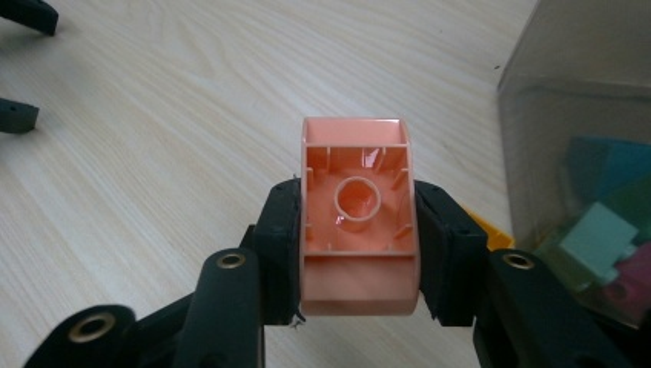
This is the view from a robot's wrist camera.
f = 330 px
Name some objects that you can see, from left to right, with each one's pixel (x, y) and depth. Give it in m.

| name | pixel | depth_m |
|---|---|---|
| clear plastic bin | [574, 89] | 0.225 |
| light green toy block | [584, 255] | 0.141 |
| blue toy block | [596, 166] | 0.174 |

